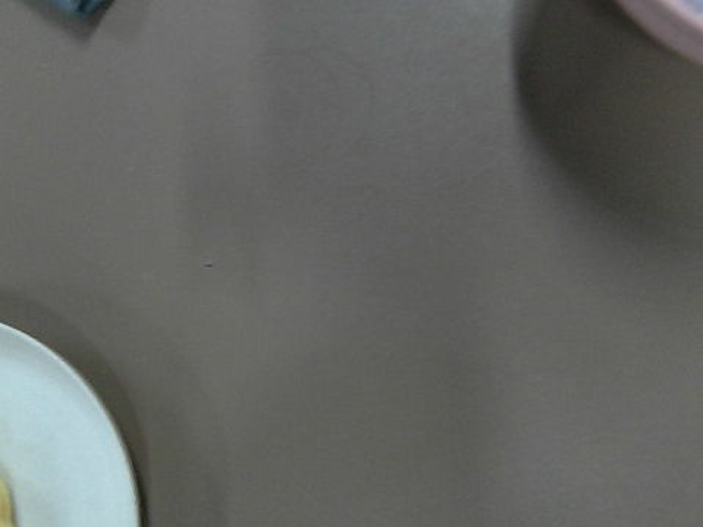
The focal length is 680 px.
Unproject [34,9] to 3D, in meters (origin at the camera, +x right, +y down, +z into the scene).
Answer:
(-0.165, -0.132, 0.350)

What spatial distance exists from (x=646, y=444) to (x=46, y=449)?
11.38 inches

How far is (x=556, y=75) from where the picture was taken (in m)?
0.319

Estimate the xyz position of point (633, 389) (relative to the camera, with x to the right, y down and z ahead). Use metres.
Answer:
(0.128, 0.058, 0.311)

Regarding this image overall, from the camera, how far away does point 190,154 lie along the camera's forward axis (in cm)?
33.8

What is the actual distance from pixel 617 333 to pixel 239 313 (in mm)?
177

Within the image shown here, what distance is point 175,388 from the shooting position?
334 millimetres

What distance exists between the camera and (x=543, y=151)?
320 millimetres

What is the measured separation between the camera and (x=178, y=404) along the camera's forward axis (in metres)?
0.334

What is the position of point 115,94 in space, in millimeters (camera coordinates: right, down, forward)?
(-120, -86, 343)

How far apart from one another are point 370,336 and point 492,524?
0.104 meters

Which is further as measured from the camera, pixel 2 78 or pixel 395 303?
pixel 2 78

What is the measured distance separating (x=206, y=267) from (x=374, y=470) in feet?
0.421

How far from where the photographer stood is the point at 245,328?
1.088 feet

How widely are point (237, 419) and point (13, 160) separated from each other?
0.580 feet

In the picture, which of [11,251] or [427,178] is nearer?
[427,178]

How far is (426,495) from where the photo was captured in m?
0.320

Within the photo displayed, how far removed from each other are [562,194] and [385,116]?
0.091 m

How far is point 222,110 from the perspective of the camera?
337mm

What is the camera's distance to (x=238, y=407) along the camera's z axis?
33.1 centimetres

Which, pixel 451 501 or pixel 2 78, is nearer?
pixel 451 501
